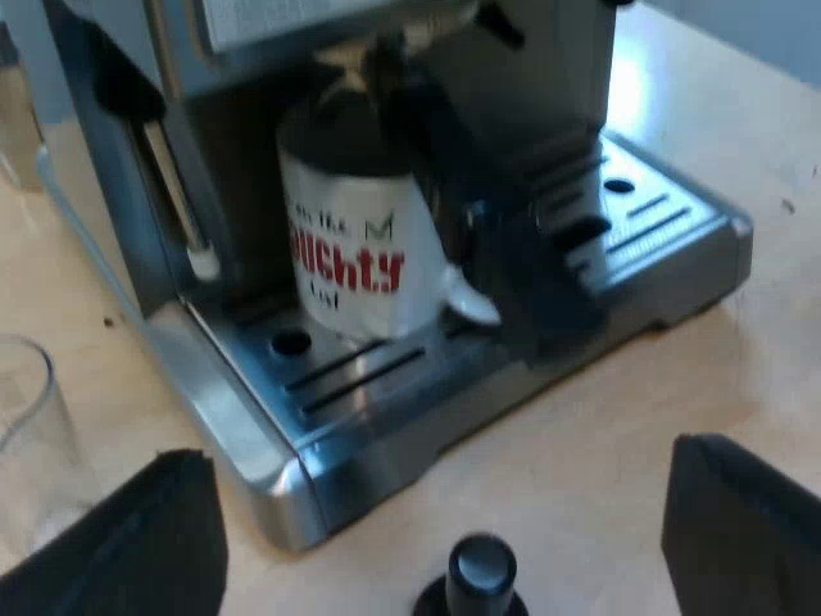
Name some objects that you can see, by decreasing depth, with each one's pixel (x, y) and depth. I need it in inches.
- white mug: [370, 261], 13.0 in
- silver espresso machine: [158, 119], 12.0 in
- clear drinking glass: [46, 485], 11.4 in
- black coffee tamper: [479, 579], 10.8 in
- black portafilter: [484, 223], 8.5 in

